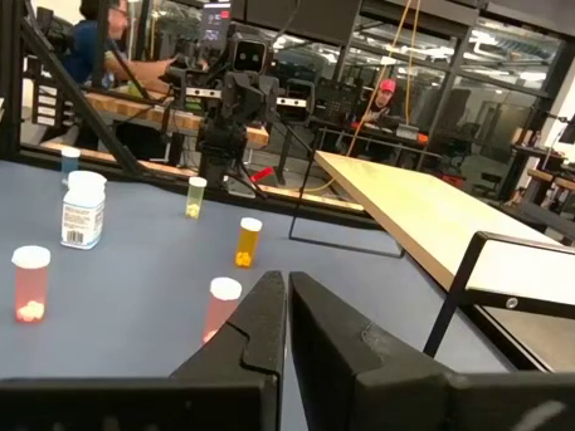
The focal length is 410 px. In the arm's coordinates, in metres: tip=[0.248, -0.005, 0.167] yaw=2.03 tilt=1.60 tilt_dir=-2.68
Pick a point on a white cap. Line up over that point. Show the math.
White cap: pixel (29, 256)
Spot straight below the gripper: below the image
Gap right in the image ≈ -0.168 m
Gap up in the image ≈ 0.206 m
Image right, in the arm's axes = (cos(yaw), sin(yaw)) = (cos(2.03), sin(2.03)) = (-0.443, 0.896)
Image up, in the arm's axes = (-sin(yaw), cos(yaw)) = (-0.896, -0.443)
Move = gap right × image right + gap up × image up = -0.168 × (-0.443, 0.896) + 0.206 × (-0.896, -0.443) = (-0.110, -0.242) m
Target = tip + move = (0.248, -0.005) + (-0.110, -0.242) = (0.138, -0.247) m
Distance to move = √((-0.110)² + (-0.242)²) = 0.266 m
Lined up before the move (within 0.02 m)? 0.266 ≥ 0.02, so no
